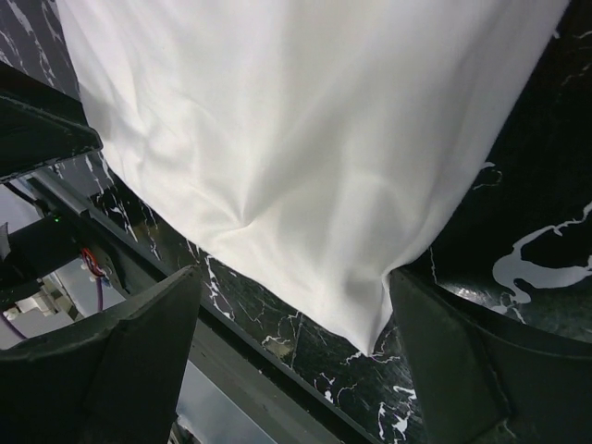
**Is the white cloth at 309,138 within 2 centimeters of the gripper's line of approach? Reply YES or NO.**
NO

